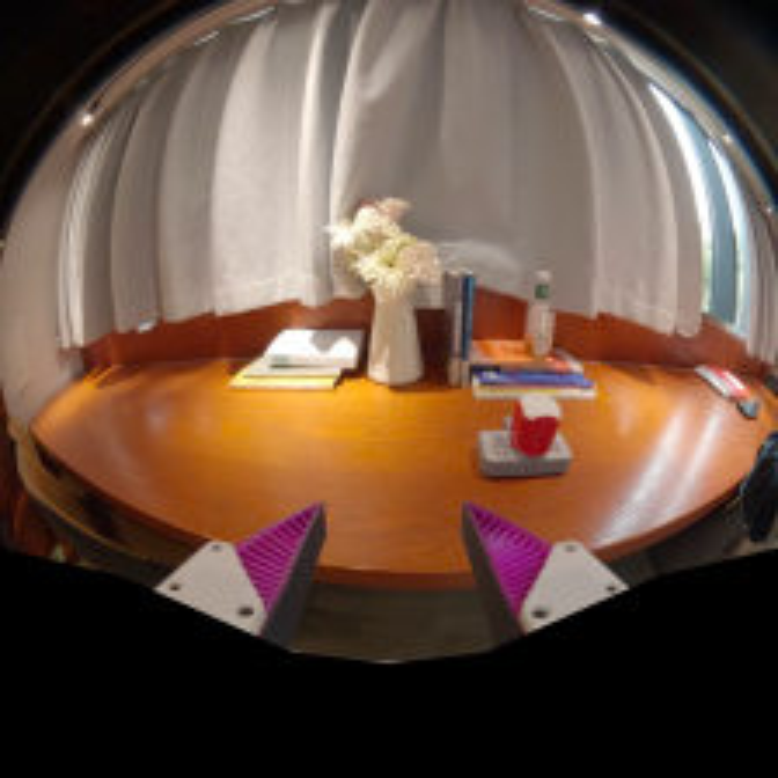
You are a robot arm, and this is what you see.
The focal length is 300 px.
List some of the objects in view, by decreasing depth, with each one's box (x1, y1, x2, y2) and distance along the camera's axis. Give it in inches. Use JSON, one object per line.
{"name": "book", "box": [243, 354, 340, 379], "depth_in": 28.3}
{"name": "book", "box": [264, 330, 365, 368], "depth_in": 27.4}
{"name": "book", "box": [229, 372, 337, 389], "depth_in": 27.1}
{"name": "book", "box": [469, 340, 584, 375], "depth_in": 25.8}
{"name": "white vase", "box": [368, 288, 424, 386], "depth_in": 25.1}
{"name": "book", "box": [472, 368, 594, 389], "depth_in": 24.7}
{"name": "clear plastic bottle", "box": [524, 271, 556, 354], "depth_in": 23.3}
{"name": "book", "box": [445, 271, 465, 386], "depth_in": 22.6}
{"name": "gray stand", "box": [479, 431, 573, 476], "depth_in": 15.5}
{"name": "red and white box", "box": [511, 392, 563, 455], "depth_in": 13.8}

